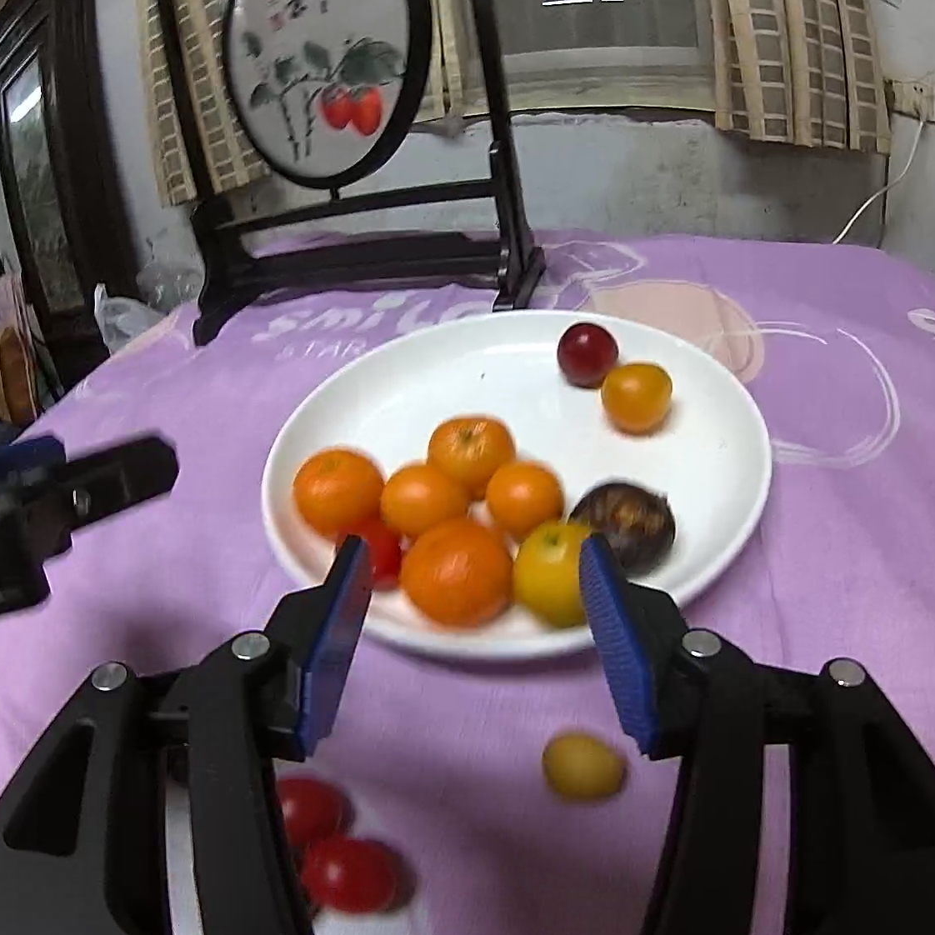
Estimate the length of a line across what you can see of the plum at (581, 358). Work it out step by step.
True span ≈ 3.9 cm
Edges: (566, 379), (605, 329)
Span in the image = √((605 - 566)² + (379 - 329)²) = 63 px
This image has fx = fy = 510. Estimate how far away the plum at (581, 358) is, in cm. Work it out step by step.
Depth = focal length · true span / span in the image = 510 · 3.9 / 63 = 31.6 cm
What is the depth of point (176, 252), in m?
1.284
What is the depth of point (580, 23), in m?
0.783
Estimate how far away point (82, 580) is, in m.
0.230
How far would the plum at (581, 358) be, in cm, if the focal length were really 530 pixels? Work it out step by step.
Depth = focal length · true span / span in the image = 530 · 3.9 / 63 = 32.8 cm
